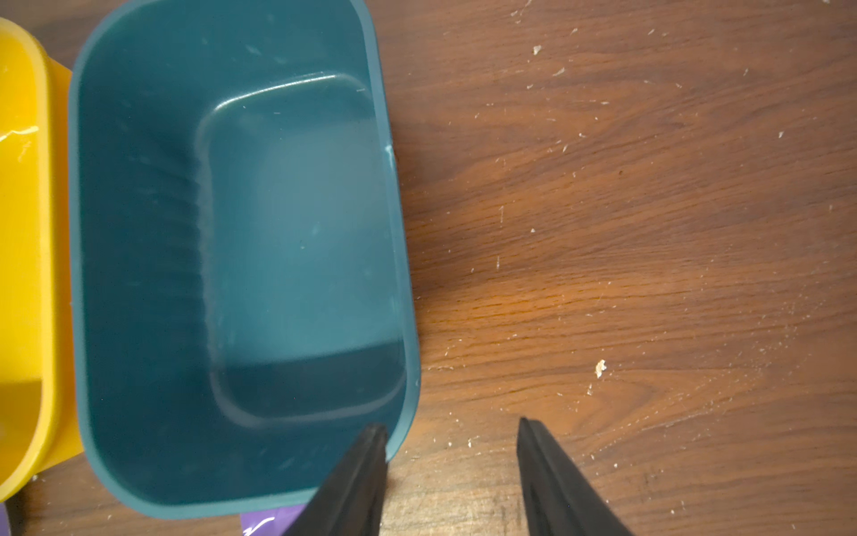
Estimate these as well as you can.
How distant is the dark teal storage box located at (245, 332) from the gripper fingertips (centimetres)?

That's about 16.9 cm.

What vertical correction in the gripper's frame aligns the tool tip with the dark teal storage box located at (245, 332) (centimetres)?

It's 3.8 cm down in the gripper's frame.

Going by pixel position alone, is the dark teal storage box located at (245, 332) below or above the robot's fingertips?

The dark teal storage box located at (245, 332) appears above the robot's fingertips in the photo.

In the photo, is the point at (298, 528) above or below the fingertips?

The point at (298, 528) appears below the fingertips in the photo.

